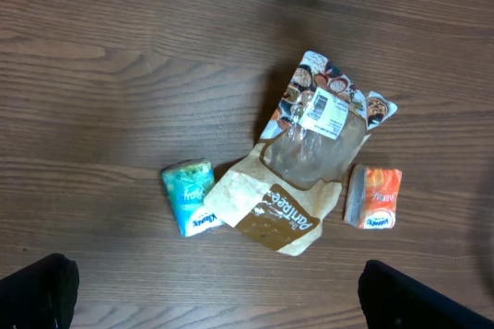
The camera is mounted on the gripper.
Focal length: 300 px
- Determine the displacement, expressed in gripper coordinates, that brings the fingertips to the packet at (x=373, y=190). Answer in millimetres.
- right 184 mm, then down 106 mm, then forward 232 mm
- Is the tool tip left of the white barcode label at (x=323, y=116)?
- yes
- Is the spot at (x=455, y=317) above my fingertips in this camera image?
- no
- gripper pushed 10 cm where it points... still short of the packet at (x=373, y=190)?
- yes
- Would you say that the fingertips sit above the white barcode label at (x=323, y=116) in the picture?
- no
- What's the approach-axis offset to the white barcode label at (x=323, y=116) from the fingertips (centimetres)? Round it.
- 22 cm
